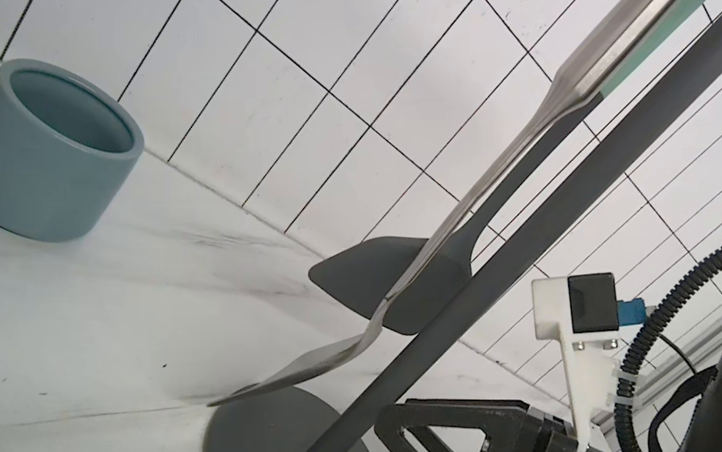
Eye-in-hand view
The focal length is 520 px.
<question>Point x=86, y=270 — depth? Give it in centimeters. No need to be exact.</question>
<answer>About 36 cm.</answer>
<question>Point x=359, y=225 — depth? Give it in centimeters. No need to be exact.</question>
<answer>About 62 cm.</answer>
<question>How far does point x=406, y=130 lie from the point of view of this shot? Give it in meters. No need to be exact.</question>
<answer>About 0.57 m.</answer>
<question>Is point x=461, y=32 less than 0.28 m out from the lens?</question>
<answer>No.</answer>
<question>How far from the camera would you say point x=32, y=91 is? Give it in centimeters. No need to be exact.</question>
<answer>About 35 cm.</answer>
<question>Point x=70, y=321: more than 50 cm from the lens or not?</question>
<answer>No.</answer>
